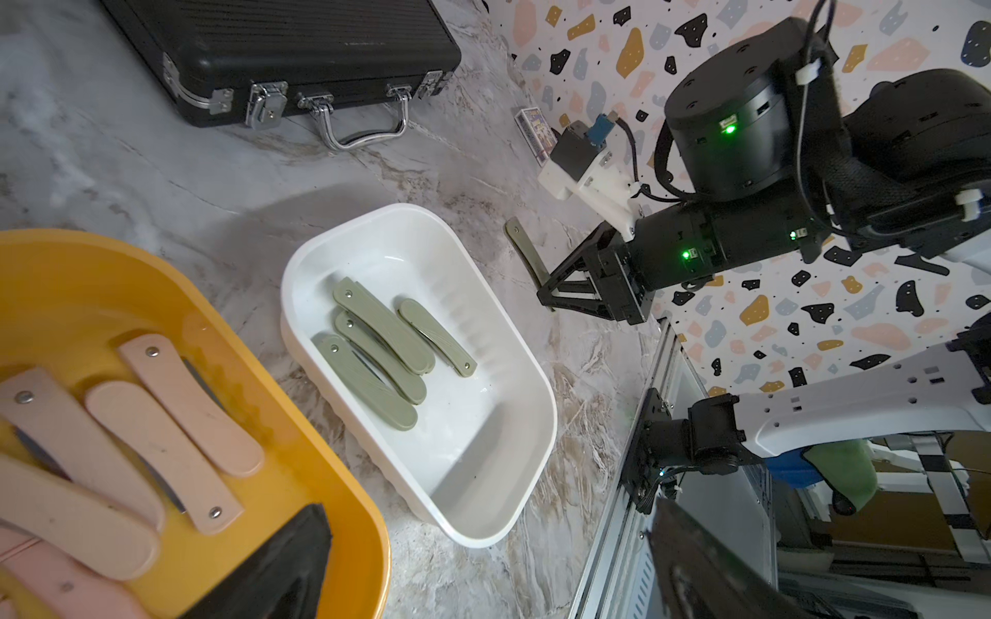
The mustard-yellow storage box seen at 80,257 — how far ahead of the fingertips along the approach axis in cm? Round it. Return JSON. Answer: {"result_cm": 10}
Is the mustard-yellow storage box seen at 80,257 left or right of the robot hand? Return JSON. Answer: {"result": "left"}
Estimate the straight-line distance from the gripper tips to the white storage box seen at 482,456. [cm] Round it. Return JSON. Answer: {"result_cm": 25}
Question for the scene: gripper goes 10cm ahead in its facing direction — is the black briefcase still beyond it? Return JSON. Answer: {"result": true}
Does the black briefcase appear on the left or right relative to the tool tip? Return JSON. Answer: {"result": "left"}
